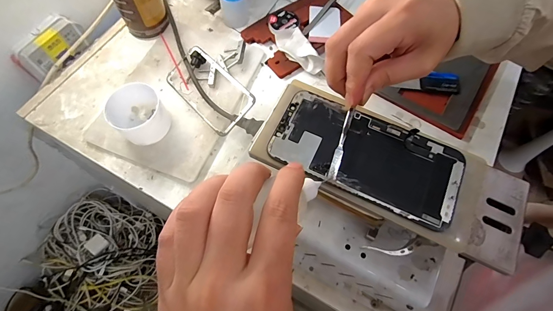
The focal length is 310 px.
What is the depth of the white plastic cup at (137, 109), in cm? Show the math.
Edges: (113, 92), (165, 135)
Physical span: about 8.7 cm
Span in pixels = sqrt((165 - 113)^2 + (135 - 92)^2) = 67 px
Distance = focal length * physical span / span in pixels = 310 * 8.7 / 67 = 40.3 cm
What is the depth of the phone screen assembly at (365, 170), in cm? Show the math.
Edges: (282, 117), (458, 195)
Physical span: about 15.0 cm
Span in pixels = sqrt((458 - 282)^2 + (195 - 117)^2) = 193 px
Distance = focal length * physical span / span in pixels = 310 * 15.0 / 193 = 24.1 cm
